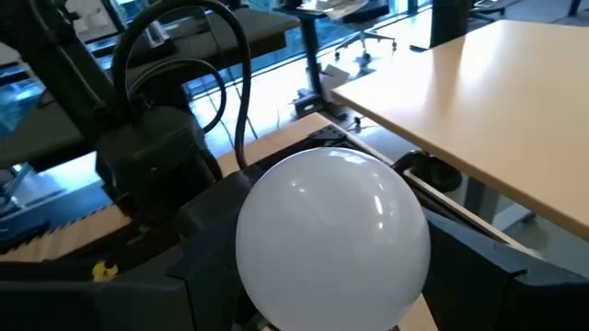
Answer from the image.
**Question:** camera to the white lightbulb at (332, 229) distance pls
[mm]
**Answer:** 75 millimetres

**Question:** Need the closer of the surface at (556, 108) and the surface at (400, 209) to the camera.
**Answer:** the surface at (400, 209)

**Question:** How much distance separates the camera from the surface at (404, 257) (mm)?
**Answer:** 75 millimetres

